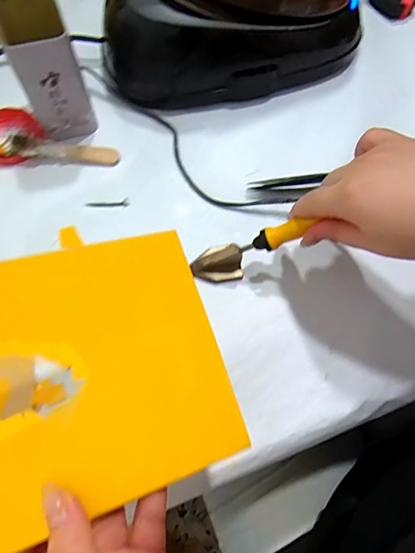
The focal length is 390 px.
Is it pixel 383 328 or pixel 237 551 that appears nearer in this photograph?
pixel 383 328

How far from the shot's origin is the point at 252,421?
1.078 ft

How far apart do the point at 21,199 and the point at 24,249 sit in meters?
0.06

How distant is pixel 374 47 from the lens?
18.76 inches

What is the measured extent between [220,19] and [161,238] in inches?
10.33

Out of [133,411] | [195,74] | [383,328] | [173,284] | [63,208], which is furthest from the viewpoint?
[195,74]

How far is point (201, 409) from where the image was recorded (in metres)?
0.23

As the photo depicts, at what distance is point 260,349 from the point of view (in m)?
0.35

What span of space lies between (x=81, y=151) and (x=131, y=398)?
296 mm

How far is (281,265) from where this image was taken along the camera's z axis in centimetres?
38.1

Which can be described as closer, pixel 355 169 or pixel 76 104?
pixel 355 169

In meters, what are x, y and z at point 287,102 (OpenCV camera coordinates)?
(0.095, -0.206, 0.462)

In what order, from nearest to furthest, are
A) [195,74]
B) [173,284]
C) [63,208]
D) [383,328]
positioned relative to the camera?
[173,284], [383,328], [63,208], [195,74]

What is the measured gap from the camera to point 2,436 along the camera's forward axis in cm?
19.6

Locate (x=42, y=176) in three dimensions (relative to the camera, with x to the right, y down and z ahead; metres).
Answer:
(-0.175, -0.106, 0.413)

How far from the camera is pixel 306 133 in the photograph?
50.7 centimetres

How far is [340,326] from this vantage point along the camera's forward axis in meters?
0.36

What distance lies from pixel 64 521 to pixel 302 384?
0.722ft

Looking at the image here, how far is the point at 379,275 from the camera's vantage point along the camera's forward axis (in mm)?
374

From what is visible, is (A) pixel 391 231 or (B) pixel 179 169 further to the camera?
(B) pixel 179 169

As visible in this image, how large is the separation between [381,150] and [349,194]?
0.147ft

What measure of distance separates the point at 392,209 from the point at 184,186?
0.721 feet

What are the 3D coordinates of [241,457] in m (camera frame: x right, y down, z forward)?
(0.028, 0.146, 0.315)
